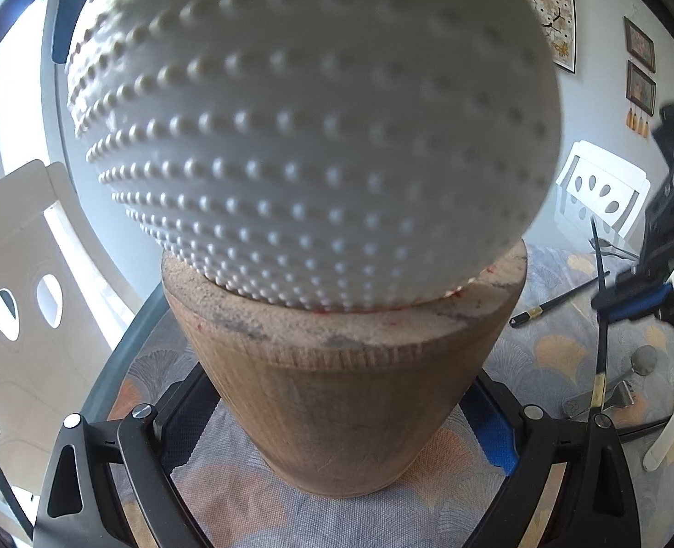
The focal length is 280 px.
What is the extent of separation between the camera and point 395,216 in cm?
3.5

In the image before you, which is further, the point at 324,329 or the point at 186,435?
the point at 186,435

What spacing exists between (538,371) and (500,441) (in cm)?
13.5

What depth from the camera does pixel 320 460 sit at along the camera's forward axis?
0.065 metres

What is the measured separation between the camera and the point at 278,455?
0.073 m

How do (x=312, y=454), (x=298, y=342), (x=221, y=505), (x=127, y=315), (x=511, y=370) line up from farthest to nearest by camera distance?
(x=127, y=315), (x=511, y=370), (x=221, y=505), (x=312, y=454), (x=298, y=342)

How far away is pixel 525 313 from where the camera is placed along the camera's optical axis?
0.201m

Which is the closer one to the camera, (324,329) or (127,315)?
(324,329)

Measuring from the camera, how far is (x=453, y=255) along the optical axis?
4.0 cm

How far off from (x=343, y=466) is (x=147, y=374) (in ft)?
0.499

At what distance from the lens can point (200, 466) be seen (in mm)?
110

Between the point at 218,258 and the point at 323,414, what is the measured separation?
1.27 inches

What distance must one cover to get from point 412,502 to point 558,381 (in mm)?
136

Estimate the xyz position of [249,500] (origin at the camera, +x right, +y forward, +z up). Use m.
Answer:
(-0.042, 0.099, -0.110)

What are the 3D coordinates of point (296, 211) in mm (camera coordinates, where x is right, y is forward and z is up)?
(-5, 35, 8)

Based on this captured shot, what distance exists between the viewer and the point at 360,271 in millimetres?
40

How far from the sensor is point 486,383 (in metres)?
0.081

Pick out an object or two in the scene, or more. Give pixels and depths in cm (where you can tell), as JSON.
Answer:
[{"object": "metal spoon", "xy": [644, 361]}, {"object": "fork", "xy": [614, 396]}, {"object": "wooden holder", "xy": [339, 403], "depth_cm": 4.3}]
